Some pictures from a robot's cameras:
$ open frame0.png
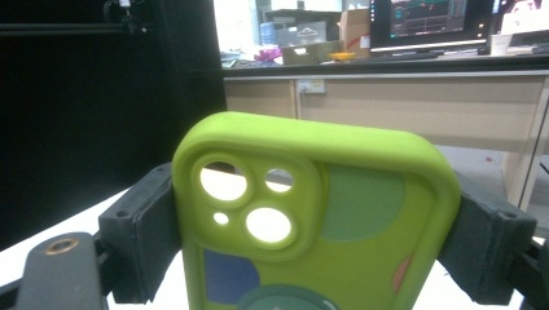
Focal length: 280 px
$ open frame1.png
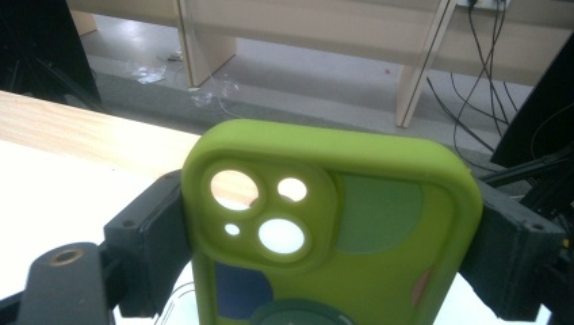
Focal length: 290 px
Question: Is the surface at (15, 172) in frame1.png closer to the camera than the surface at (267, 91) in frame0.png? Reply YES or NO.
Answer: YES.

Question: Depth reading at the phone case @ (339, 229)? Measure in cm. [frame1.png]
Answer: 7.9

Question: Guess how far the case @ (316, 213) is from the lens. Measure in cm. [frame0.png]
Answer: 7.7

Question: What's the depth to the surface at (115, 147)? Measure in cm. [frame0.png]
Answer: 128.7

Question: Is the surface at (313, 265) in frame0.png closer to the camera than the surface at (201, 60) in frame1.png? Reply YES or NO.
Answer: YES.

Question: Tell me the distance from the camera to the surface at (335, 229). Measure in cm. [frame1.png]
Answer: 7.9

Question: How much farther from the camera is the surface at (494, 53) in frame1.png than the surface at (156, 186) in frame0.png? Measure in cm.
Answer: 114.1

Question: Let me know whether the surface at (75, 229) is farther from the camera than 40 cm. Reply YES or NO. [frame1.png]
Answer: NO.

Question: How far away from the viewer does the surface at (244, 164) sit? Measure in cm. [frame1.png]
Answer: 7.4

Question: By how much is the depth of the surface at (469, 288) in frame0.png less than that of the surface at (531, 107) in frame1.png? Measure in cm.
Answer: 92.9

